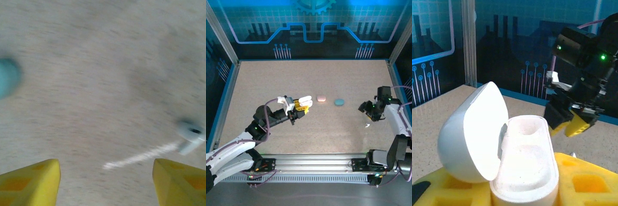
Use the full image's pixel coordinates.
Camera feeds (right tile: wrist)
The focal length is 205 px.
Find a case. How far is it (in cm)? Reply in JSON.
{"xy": [525, 169], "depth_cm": 6.6}
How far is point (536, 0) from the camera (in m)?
0.711
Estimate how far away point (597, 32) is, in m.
0.658
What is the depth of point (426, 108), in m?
0.695
